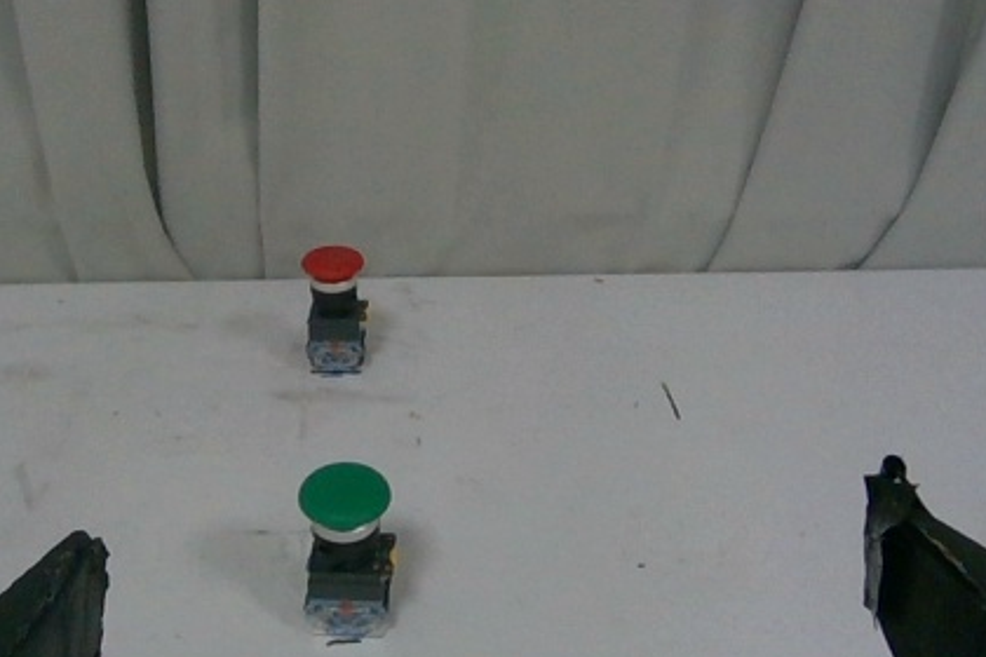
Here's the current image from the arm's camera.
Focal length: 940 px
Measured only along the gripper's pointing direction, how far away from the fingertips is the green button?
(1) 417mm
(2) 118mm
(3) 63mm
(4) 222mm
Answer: (4) 222mm
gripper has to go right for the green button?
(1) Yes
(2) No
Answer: (2) No
